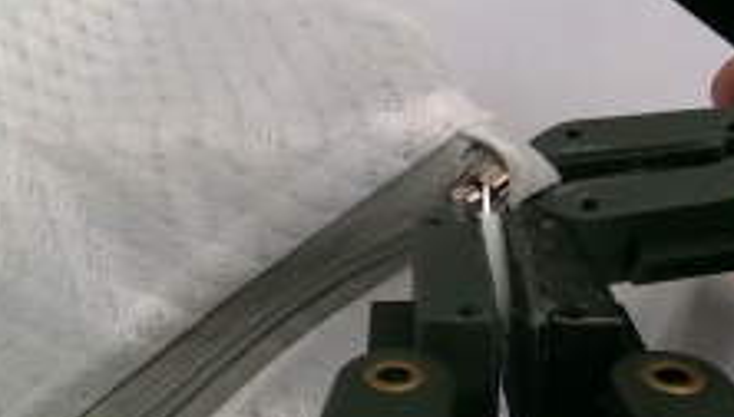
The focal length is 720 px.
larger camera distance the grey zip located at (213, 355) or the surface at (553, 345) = grey zip located at (213, 355)
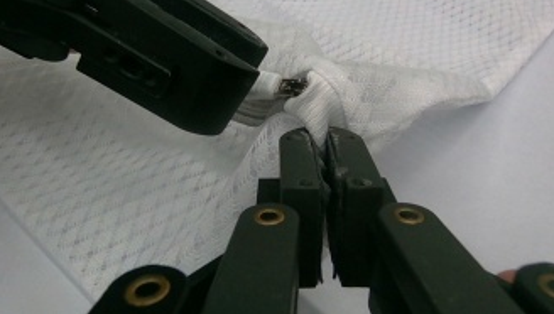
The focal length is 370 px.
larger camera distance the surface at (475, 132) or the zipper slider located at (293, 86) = surface at (475, 132)
